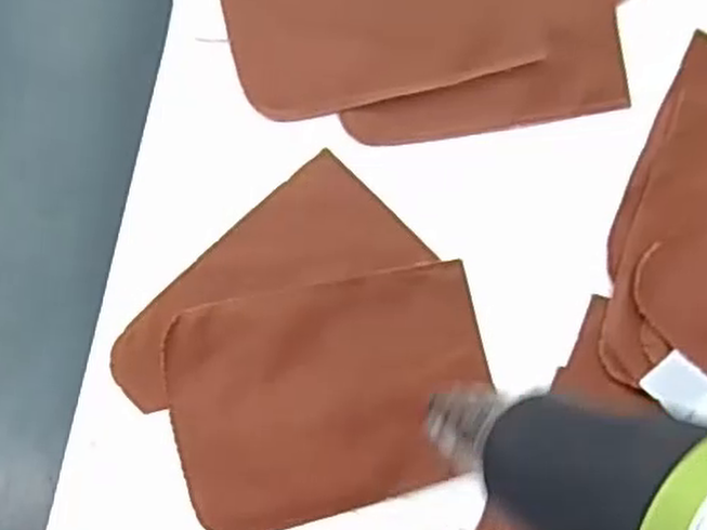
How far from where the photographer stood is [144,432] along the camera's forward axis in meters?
0.451

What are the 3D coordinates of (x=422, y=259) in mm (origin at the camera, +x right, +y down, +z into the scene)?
(39, -1, 494)

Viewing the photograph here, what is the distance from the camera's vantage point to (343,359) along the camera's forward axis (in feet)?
1.571

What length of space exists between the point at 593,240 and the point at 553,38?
0.413 feet

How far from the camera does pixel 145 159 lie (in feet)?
1.634

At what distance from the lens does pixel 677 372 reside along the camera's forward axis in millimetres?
493

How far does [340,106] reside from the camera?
0.514 meters

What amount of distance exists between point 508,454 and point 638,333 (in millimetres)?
242

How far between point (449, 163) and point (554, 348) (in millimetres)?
129

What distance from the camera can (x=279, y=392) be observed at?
1.547 ft

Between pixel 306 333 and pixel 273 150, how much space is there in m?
0.111

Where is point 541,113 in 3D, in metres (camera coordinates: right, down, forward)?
(0.115, -0.091, 0.547)

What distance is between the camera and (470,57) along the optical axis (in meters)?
0.529

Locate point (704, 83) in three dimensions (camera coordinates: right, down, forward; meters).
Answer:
(0.216, -0.108, 0.557)

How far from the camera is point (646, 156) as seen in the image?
0.544 meters

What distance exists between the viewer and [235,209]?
0.494 metres

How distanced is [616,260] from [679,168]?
7.3 cm
